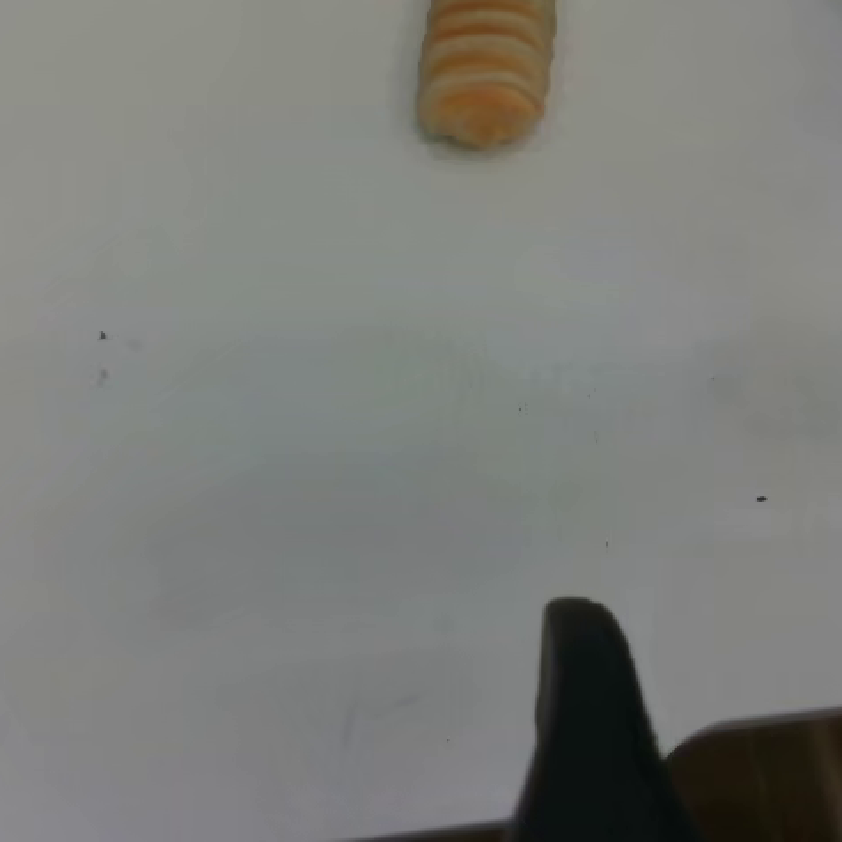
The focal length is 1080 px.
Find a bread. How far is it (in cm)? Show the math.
Location: (486, 52)
Endpoints: (421, 70), (548, 70)
Apparent size = 548 - 421 = 127 px
Physical size ≈ 6.3 cm
Distance = focal length * physical size / apparent size = 1080 * 6.3 / 127 = 53.6 cm
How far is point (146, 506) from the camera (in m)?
0.46
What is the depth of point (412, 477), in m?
0.47
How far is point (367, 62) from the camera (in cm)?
57.7
